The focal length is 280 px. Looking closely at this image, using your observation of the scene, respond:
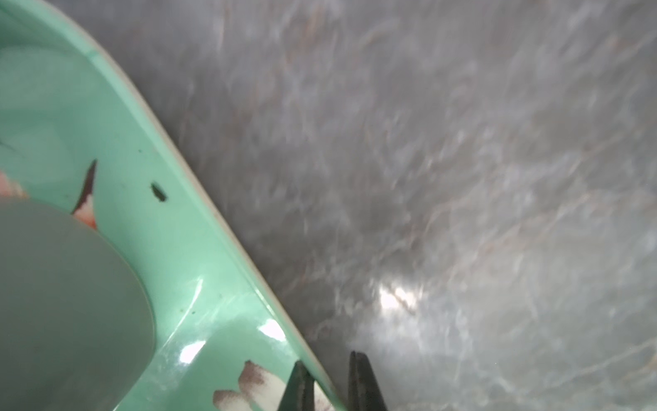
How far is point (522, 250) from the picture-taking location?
87 millimetres

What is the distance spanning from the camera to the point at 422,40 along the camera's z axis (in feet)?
0.237

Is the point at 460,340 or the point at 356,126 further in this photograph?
the point at 460,340

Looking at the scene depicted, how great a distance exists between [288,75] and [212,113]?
0.024 metres

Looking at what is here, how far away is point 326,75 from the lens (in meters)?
0.074

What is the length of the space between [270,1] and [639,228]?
123mm

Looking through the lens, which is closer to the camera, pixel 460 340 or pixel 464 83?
pixel 464 83

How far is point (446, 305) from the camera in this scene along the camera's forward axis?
94mm

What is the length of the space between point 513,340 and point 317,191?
0.086 metres

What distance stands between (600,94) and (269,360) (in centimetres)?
13.0

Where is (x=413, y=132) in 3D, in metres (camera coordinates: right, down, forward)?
(0.024, -0.019, 0.079)

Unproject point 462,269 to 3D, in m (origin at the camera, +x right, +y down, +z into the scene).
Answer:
(0.044, 0.020, 0.090)

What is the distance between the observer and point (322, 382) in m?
0.098

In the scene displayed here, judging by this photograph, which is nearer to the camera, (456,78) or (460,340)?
(456,78)

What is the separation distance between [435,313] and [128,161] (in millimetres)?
111

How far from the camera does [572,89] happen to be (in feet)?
0.244

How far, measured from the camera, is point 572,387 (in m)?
0.104

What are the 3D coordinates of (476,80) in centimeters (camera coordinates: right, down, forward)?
(4.0, -3.1, 7.5)

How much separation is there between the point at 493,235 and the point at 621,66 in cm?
5.1

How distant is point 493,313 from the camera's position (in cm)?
9.4

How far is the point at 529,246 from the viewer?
0.087 m
